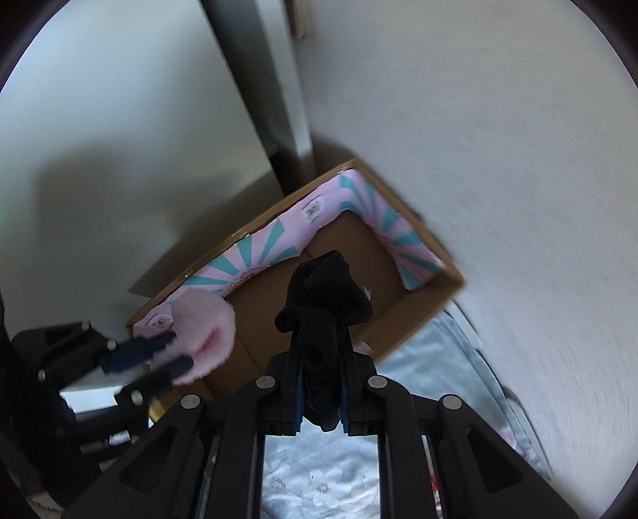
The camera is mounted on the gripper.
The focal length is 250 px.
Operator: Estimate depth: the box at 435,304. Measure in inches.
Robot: It's about 7.2 in away.
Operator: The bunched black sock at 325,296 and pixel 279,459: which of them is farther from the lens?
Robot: Pixel 279,459 is further.
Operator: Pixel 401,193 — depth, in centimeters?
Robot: Depth: 19.9 cm.
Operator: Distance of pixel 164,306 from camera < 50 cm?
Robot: yes
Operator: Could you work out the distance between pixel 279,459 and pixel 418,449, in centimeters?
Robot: roughly 28.6 cm
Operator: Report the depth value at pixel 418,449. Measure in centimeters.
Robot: Its depth is about 4.4 cm.
